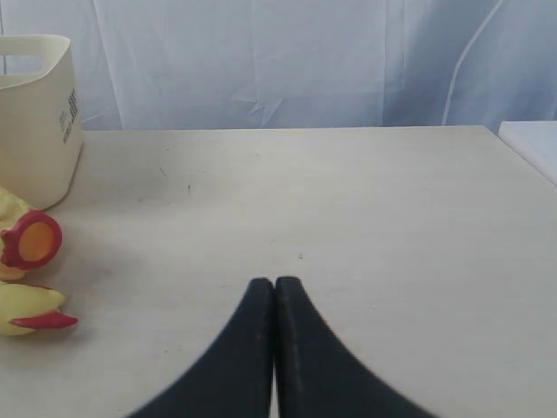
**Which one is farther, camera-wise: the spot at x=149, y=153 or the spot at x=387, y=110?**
the spot at x=387, y=110

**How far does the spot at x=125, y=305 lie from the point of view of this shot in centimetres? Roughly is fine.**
approximately 37 centimeters

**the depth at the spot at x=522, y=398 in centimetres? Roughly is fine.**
approximately 30 centimeters

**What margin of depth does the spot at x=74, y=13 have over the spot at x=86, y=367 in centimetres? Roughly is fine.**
approximately 37 centimeters

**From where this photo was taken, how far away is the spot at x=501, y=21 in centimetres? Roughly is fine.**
approximately 72 centimeters

